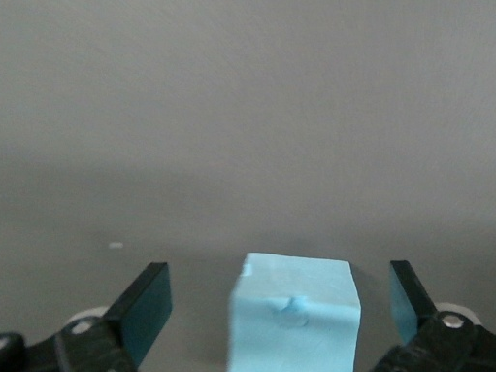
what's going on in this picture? a light blue block sits on a plain grey surface between the two black fingers of a gripper.
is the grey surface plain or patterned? mostly plain
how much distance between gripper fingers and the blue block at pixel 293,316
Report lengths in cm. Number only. 3
